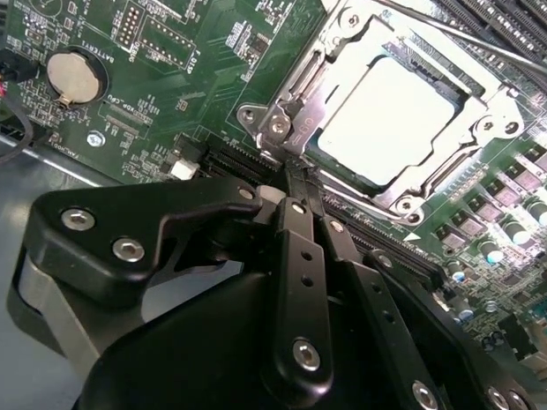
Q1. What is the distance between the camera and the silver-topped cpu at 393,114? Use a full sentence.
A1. Measured from the camera, the silver-topped cpu at 393,114 is 13.5 cm away.

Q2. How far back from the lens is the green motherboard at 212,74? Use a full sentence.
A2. The image puts the green motherboard at 212,74 at a depth of 13.7 cm.

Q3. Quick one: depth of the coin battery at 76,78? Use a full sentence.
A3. The coin battery at 76,78 sits 13.4 cm from the camera.

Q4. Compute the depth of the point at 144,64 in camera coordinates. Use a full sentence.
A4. The range from the camera to the point at 144,64 is 13.6 cm.

